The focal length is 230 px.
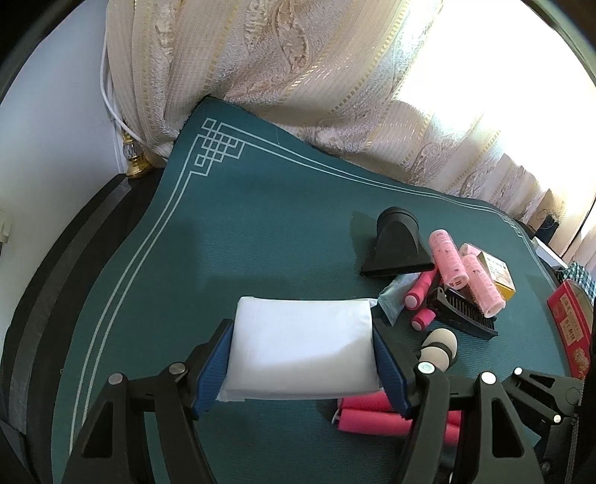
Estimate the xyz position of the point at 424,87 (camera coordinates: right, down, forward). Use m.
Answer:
(0.203, -0.285, 0.253)

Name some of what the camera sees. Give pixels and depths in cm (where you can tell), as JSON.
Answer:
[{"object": "red box", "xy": [570, 328]}, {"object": "white tissue pack", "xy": [298, 346], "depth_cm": 9.9}]

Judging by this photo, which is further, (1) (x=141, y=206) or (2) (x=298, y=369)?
(1) (x=141, y=206)

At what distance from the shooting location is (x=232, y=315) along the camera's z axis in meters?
0.169

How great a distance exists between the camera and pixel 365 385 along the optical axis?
8.8 cm

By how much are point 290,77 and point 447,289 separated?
0.320 m

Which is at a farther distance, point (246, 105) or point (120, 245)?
point (246, 105)

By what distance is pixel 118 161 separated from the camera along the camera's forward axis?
0.996 ft

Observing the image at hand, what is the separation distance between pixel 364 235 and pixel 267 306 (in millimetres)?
182

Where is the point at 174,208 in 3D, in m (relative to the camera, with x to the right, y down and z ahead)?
(-0.160, -0.067, 0.253)

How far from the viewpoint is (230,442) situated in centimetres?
10.3

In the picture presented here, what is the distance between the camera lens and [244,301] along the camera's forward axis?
11.4cm

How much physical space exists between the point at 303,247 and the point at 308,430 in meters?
0.169

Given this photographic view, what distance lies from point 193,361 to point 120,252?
19.5 cm

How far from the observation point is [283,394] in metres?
0.087

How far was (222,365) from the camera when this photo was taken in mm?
88

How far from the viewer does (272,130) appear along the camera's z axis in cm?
31.5

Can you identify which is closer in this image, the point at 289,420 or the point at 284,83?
the point at 289,420
